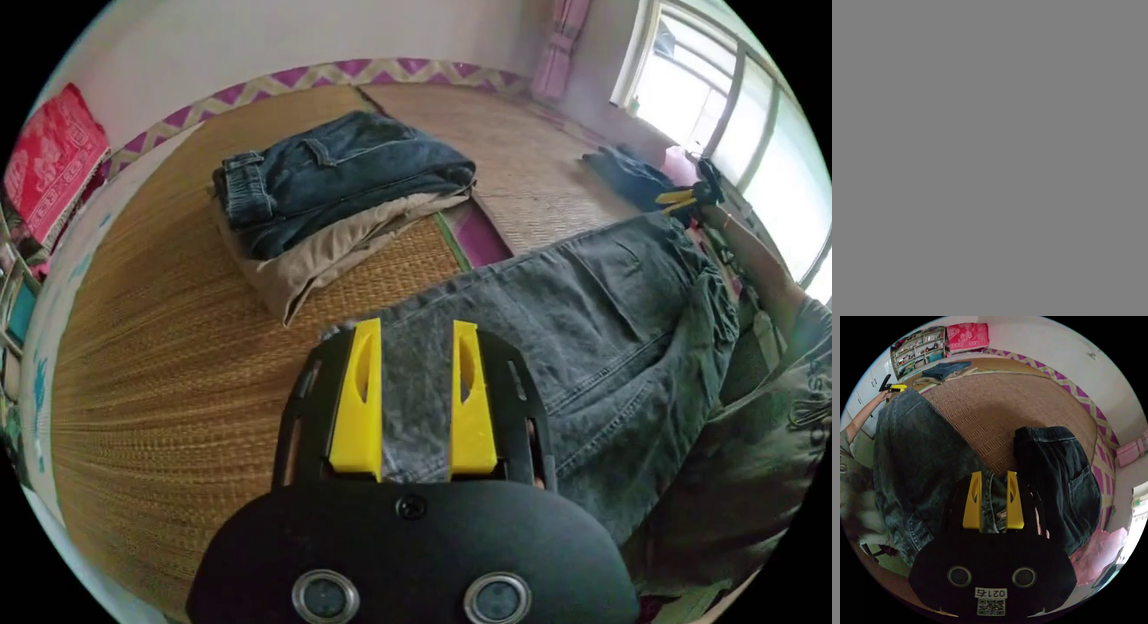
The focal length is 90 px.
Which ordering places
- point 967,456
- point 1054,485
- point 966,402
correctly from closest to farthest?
point 1054,485 → point 967,456 → point 966,402

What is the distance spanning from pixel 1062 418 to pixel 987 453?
0.50 metres

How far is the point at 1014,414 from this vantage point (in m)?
0.31

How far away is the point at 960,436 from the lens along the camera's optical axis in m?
0.24

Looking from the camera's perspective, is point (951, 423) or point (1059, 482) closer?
point (1059, 482)

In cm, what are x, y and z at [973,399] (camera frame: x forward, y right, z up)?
(30.2, -8.7, 30.6)

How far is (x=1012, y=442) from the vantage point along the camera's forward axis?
26.4cm

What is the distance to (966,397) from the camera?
30.1cm

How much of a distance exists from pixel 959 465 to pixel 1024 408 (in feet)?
1.20

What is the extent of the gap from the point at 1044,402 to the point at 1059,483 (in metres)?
0.52

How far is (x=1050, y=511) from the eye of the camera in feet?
0.47

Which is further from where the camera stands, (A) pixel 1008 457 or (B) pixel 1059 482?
(A) pixel 1008 457

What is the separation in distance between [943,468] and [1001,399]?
37.0cm

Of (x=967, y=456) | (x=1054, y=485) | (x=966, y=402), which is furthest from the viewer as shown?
(x=966, y=402)

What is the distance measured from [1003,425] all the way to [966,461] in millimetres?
176

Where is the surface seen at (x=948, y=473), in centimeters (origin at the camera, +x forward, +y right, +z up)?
(20.5, -11.3, -0.4)

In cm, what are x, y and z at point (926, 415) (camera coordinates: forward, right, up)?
(24.3, -25.3, 21.0)

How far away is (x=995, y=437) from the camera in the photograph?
26.0 cm

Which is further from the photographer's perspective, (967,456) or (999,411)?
(999,411)

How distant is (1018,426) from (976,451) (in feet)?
0.57

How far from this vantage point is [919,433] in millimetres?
224

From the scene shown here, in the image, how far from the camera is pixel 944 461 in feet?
0.70

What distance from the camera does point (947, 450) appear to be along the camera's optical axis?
222 millimetres
